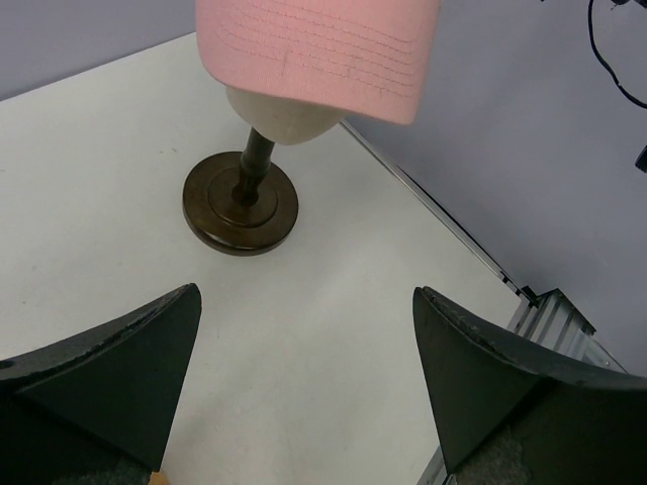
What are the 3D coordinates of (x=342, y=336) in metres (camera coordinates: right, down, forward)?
(0.027, 0.116, 0.516)

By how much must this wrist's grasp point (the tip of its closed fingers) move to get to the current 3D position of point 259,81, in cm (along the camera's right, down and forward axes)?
(-2.4, -9.4, 3.4)

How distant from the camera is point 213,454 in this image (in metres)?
0.412

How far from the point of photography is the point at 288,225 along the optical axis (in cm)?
53.9

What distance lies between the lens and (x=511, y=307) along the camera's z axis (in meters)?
0.634

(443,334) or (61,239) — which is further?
(61,239)

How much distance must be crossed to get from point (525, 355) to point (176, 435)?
41.6cm

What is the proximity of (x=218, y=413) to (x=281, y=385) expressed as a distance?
0.076 meters

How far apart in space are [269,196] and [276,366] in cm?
22.1

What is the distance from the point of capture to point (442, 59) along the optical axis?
1.864 feet

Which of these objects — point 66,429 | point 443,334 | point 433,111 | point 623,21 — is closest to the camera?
point 66,429

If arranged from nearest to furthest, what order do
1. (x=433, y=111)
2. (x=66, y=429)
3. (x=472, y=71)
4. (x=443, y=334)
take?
(x=66, y=429)
(x=443, y=334)
(x=472, y=71)
(x=433, y=111)

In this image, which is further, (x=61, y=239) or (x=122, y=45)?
(x=122, y=45)

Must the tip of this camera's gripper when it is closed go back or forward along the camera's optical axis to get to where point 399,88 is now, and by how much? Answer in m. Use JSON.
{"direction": "forward", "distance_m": 0.046}

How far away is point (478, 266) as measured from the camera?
64.8cm

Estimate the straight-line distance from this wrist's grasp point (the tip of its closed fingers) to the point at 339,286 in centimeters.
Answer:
39.9

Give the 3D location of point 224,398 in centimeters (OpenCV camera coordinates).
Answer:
(-10.7, 16.8, 43.9)

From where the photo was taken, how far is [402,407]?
502 millimetres

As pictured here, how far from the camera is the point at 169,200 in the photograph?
0.516 metres

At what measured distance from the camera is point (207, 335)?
46.1cm

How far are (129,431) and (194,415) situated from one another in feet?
1.197

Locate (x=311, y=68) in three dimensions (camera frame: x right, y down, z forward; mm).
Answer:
(-4, -82, 181)

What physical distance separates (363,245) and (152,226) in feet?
0.950

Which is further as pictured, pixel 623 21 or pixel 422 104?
pixel 422 104

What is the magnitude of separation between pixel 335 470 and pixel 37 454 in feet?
1.446

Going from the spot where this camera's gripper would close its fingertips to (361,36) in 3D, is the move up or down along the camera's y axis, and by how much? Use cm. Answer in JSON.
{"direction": "up", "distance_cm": 11.4}

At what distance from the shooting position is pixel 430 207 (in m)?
0.665
